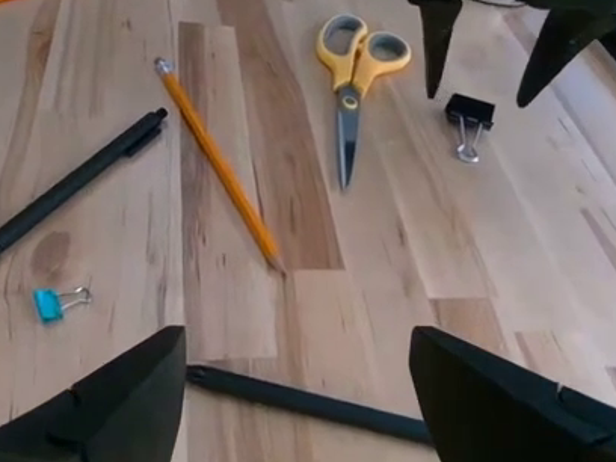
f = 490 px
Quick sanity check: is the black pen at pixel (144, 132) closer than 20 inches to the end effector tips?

yes

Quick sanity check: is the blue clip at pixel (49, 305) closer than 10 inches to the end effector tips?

yes

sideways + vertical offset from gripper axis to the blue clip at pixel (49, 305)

left 4.3 inches; down 1.7 inches

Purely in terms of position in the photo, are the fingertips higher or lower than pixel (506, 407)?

higher

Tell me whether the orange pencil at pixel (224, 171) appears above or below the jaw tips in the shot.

above

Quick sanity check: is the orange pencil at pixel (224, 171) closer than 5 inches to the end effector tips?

no

